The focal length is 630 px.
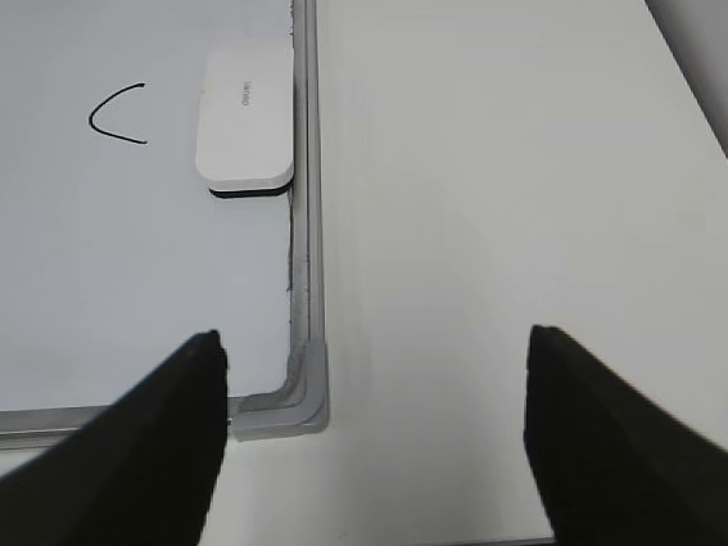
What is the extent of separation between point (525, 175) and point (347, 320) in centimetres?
16.2

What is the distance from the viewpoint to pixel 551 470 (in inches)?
4.15

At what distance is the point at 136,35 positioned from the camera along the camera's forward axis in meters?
0.502

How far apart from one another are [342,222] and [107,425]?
322 millimetres

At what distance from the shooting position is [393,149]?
0.437 metres

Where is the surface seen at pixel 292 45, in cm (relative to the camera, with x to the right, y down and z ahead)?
(-5.6, -17.7, 48.5)

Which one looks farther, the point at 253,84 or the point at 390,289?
the point at 253,84

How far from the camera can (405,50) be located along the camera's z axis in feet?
1.620

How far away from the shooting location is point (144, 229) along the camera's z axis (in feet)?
1.314

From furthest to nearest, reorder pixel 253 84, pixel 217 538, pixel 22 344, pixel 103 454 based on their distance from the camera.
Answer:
pixel 253 84 > pixel 22 344 > pixel 217 538 > pixel 103 454

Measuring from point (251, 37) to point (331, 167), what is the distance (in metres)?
0.148

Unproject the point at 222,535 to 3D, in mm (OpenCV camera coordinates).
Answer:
(-66, 123, 308)

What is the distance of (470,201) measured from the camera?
41.2 centimetres

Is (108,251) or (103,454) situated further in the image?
(108,251)

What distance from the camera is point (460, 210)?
40.9 centimetres

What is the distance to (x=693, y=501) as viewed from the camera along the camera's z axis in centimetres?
6.7

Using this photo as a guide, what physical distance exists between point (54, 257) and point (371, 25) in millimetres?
300

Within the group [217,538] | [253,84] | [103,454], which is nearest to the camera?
[103,454]

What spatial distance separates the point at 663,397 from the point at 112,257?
0.326 metres

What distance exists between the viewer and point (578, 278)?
0.380 m

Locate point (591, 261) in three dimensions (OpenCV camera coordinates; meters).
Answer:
(0.140, -0.007, 0.386)

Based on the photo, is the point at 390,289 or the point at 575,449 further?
the point at 390,289

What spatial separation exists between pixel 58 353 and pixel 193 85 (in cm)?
22.1
